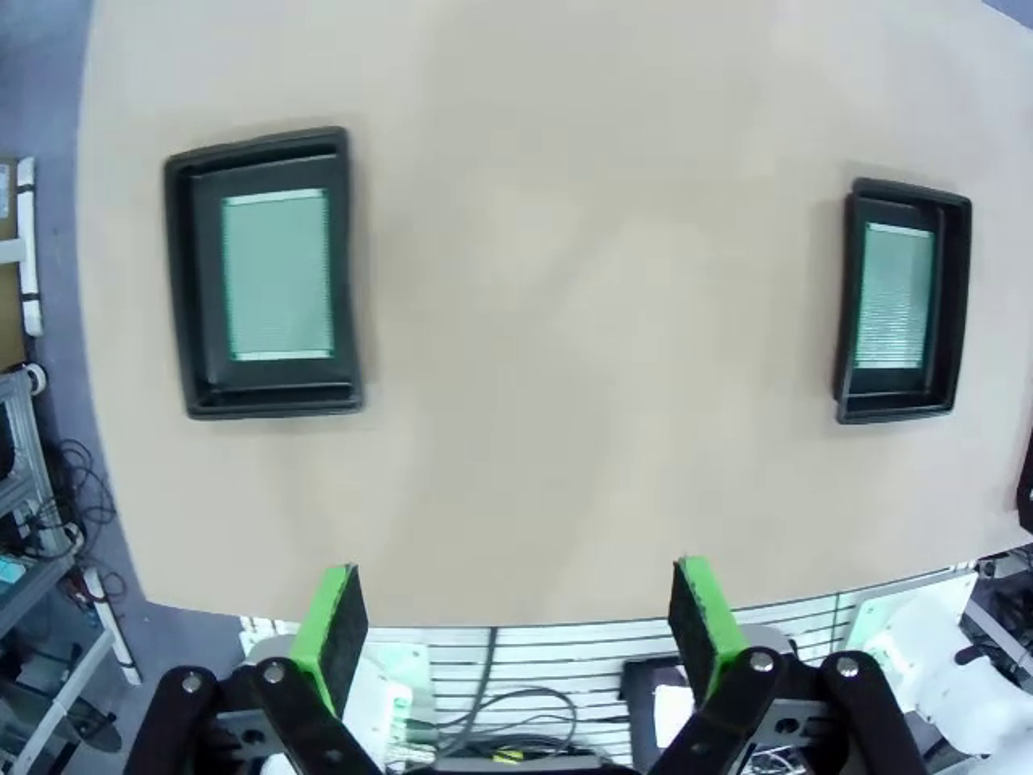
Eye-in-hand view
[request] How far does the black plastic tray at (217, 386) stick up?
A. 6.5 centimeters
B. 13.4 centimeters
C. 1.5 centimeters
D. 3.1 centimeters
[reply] D
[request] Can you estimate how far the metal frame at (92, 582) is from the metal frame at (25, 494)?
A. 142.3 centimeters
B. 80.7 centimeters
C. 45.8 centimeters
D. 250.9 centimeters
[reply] C
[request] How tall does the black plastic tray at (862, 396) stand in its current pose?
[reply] 3.0 centimeters
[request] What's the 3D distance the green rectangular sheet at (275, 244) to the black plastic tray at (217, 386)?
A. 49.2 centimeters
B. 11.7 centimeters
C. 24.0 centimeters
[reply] B
